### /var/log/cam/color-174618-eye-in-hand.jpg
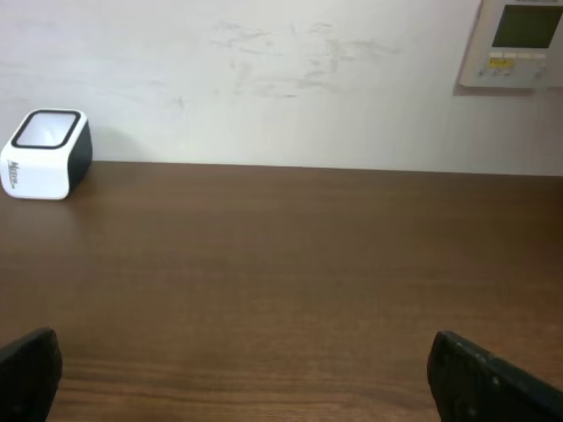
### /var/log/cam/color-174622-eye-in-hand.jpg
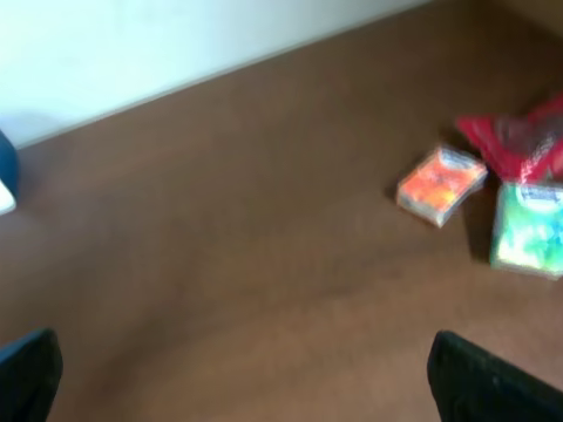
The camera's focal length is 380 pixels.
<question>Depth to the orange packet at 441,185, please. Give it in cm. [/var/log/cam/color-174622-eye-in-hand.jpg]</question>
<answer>39.9 cm</answer>
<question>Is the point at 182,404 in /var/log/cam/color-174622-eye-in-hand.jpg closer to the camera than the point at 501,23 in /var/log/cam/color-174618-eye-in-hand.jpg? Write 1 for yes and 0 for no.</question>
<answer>1</answer>
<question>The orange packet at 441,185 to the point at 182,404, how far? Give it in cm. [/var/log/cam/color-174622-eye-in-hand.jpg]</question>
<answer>32.2 cm</answer>
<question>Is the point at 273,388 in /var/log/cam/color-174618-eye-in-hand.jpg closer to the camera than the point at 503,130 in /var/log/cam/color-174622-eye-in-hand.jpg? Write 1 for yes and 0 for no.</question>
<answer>1</answer>
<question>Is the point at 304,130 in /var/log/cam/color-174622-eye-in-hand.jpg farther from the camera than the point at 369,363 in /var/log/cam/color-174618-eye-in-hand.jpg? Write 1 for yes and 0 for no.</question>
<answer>1</answer>
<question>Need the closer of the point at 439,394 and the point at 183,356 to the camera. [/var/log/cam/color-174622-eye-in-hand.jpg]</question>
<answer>The point at 439,394</answer>
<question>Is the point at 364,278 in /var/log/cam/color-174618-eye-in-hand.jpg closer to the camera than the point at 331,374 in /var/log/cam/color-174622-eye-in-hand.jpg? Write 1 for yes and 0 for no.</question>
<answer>0</answer>
